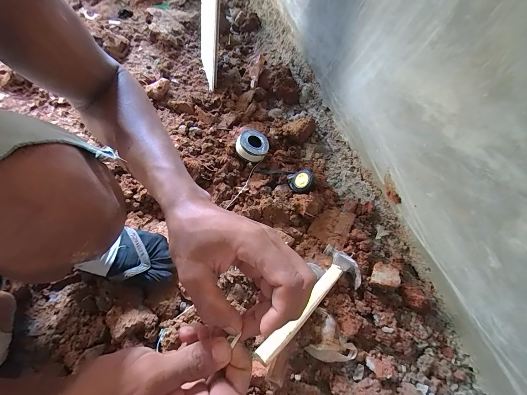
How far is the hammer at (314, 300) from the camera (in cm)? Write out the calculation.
Edge pixels: (344, 252), (266, 365)
True size parallel to the image plane ~ 26.3 cm
Size in pixels = sqrt((344 - 266)**2 + (365 - 252)**2) = 137 px
Focal length ~ 250 px
Distance = focal length * true size / size in pixels = 250 * 26.3 / 137 = 48.0 cm
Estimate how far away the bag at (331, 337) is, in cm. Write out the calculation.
Edge pixels: (323, 309), (323, 362)
True size parallel to the image plane ~ 10.8 cm
Size in pixels = 362 - 309 = 53 px
Distance = focal length * true size / size in pixels = 250 * 10.8 / 53 = 50.9 cm
